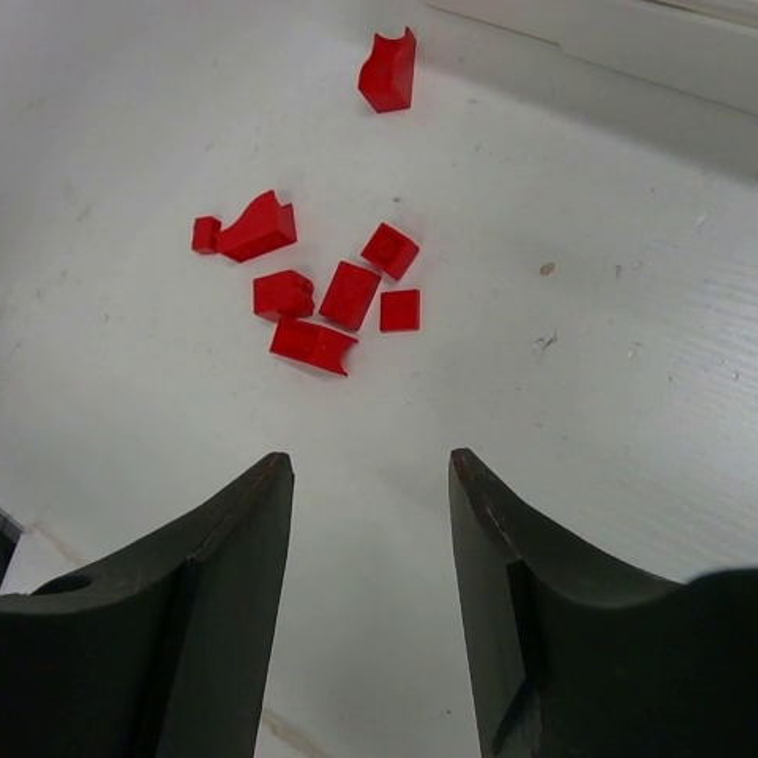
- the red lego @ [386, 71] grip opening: 2.1 centimeters.
